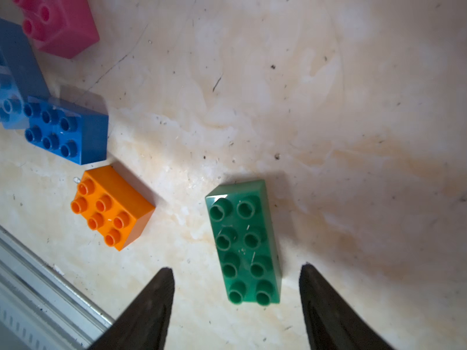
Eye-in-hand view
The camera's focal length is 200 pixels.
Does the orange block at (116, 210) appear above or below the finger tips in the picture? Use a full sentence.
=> The orange block at (116, 210) appears above the finger tips in the picture.
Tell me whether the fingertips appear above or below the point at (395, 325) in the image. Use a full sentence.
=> In the image, the fingertips are above the point at (395, 325).
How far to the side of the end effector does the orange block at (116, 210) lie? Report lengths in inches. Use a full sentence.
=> The lateral offset of the orange block at (116, 210) from the gripper fingertips is 3.1 in left.
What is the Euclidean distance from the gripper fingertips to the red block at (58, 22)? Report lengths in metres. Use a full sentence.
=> The separation between the fingertips and the red block at (58, 22) measures 0.168 m.
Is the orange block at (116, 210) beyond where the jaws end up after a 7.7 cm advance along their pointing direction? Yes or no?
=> no
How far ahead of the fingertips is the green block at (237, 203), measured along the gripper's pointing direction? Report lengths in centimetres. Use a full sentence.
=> The gripper's remaining advance to be level with the green block at (237, 203) is 2.3 cm.
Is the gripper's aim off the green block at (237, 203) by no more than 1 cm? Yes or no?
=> no
